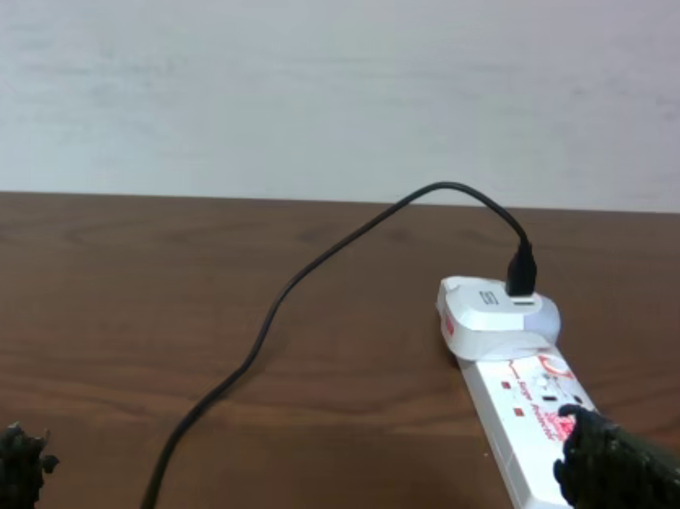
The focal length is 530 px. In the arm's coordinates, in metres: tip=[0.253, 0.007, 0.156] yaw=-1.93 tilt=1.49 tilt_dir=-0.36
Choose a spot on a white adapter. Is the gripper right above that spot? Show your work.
White adapter: at (498, 326)
Spot straight below the gripper: below the picture
Gap right in the picture ≈ 0.135 m
Gap up in the picture ≈ 0.210 m
Picture right, in the arm's axes = (cos(yaw), sin(yaw)) = (cos(-1.93), sin(-1.93)) = (-0.352, -0.936)
Picture up, in the arm's axes = (-sin(yaw), cos(yaw)) = (0.936, -0.352)
Move = gap right × picture right + gap up × picture up = 0.135 × (-0.352, -0.936) + 0.210 × (0.936, -0.352) = (0.149, -0.200) m
Goal = tip + move = (0.253, 0.007) + (0.149, -0.200) = (0.402, -0.193) m
Length of the move = √(0.149² + (-0.200)²) = 0.249 m
Lined up (within 0.02 m)? 0.249 ≥ 0.02, so no
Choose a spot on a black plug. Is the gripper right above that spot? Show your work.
Black plug: at (521, 282)
Spot straight below the gripper: below the picture
Gap right in the picture ≈ 0.152 m
Gap up in the picture ≈ 0.231 m
Picture right, in the arm's axes = (cos(yaw), sin(yaw)) = (cos(-1.93), sin(-1.93)) = (-0.352, -0.936)
Picture up, in the arm's axes = (-sin(yaw), cos(yaw)) = (0.936, -0.352)
Move = gap right × picture right + gap up × picture up = 0.152 × (-0.352, -0.936) + 0.231 × (0.936, -0.352) = (0.163, -0.224) m
Goal = tip + move = (0.253, 0.007) + (0.163, -0.224) = (0.416, -0.217) m
Length of the move = √(0.163² + (-0.224)²) = 0.277 m
Lined up (within 0.02 m)? 0.277 ≥ 0.02, so no
